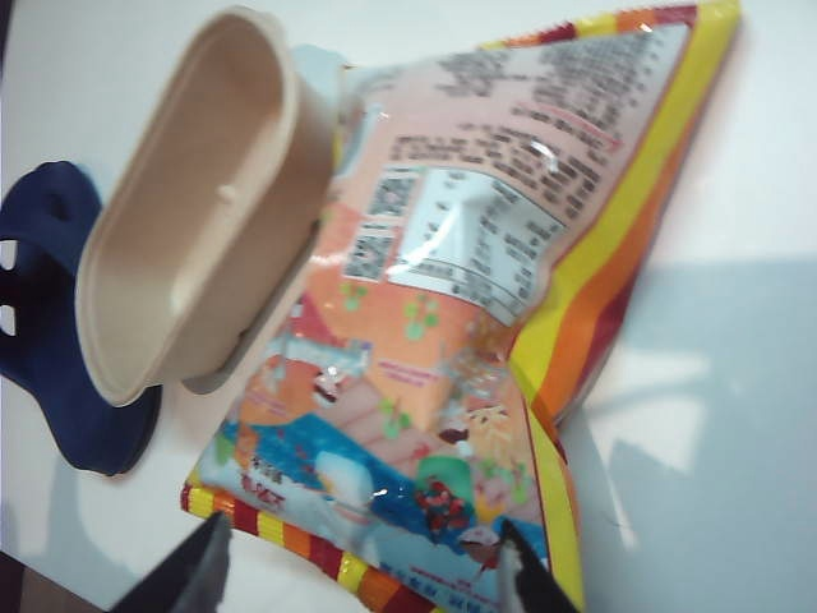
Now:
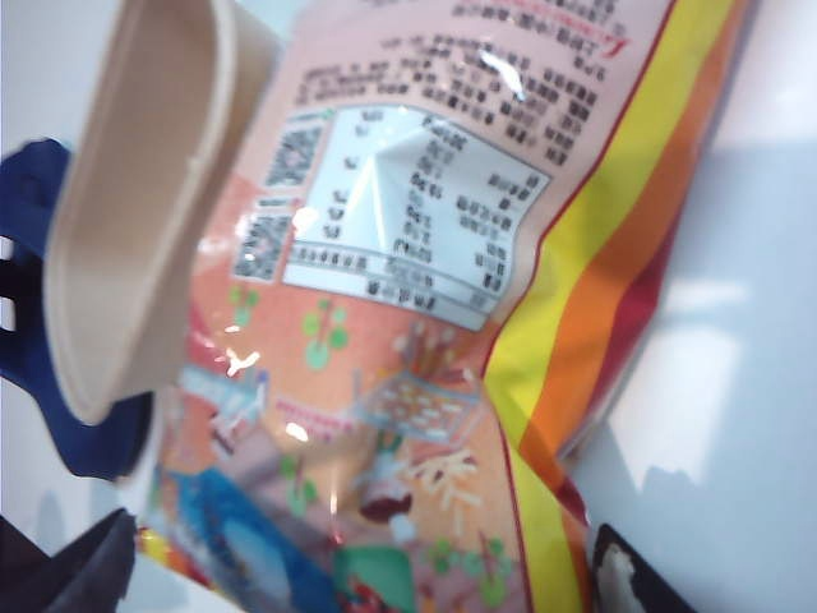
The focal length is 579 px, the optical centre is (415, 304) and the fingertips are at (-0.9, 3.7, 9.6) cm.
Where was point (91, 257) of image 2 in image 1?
[120, 264]
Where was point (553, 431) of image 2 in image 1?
[551, 403]
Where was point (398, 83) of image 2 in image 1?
[475, 156]
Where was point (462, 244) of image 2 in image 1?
[507, 266]
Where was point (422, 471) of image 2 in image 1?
[474, 415]
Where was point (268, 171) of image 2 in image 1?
[370, 204]
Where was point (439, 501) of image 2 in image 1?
[485, 435]
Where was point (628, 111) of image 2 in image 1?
[618, 188]
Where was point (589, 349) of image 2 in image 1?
[576, 350]
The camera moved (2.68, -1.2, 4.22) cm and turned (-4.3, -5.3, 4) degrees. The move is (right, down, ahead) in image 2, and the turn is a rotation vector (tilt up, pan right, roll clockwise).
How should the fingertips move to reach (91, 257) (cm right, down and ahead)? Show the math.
In image 1: (120, 264)
Lens distortion: small
Corrected for the turn = (120, 264) rotated by (4.3, 5.3, -4) degrees = (179, 241)
Shift in x = 179 - 91 = 88 px
Pixels from centre = 179 - 415 = -236 px
Depth = (focal length · move right - pixels from centre · move ahead) / shift = (579 · 2.68 - (-236) · 4.22) / 88 = (1551.72 - (-995.92)) / 88 = 2547.64 / 88 = 29.0 cm
Right of the camera = (x - centre x) · depth / focal length = (91 - 415) · 29.0 / 579 = -16.2 cm
Down from the camera = (y - centre y) · depth / focal length = (257 - 304) · 29.0 / 579 = -2.4 cm
From the fingertips = (right, down, depth) - fingertips = (-16.2, -2.4, 29.0) - (-0.9, 3.7, 9.6) = (-15.3, -6.1, 19.4) cm
Between the fingers? no
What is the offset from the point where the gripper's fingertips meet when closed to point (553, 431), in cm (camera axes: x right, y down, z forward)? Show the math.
In image 1: (551, 403)
Lens distortion: small
Corrected for the turn = (551, 403) rotated by (4.3, 5.3, -4) degrees = (613, 349)
Shift in y = 349 - 431 = -82 px
Pixels from centre = 349 - 304 = 45 px
Depth = (focal length · move down - pixels from centre · move ahead) / shift = (579 · (-1.2) - 45 · 4.22) / (-82) = (-694.8 - 189.9) / (-82) = -884.7 / (-82) = 10.8 cm
Right of the camera = (x - centre x) · depth / focal length = (553 - 415) · 10.8 / 579 = 2.6 cm
Down from the camera = (y - centre y) · depth / focal length = (431 - 304) · 10.8 / 579 = 2.4 cm
From the fingertips = (right, down, depth) - fingertips = (2.6, 2.4, 10.8) - (-0.9, 3.7, 9.6) = (3.5, -1.3, 1.2) cm
Between the fingers? no
